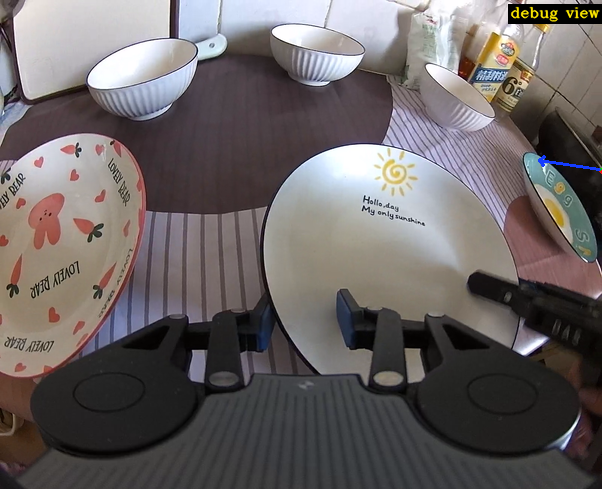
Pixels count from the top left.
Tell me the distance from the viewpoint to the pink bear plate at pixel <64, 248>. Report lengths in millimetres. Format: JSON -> {"result_mm": 149}
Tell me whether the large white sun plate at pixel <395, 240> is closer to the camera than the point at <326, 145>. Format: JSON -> {"result": true}
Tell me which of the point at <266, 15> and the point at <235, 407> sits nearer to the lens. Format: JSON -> {"result": "point at <235, 407>"}
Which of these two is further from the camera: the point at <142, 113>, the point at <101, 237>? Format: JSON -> {"result": "point at <142, 113>"}
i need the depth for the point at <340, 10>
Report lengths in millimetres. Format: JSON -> {"result_mm": 307}
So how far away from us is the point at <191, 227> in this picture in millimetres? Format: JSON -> {"result_mm": 186}
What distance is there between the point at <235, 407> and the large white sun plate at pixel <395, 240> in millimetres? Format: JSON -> {"result_mm": 174}
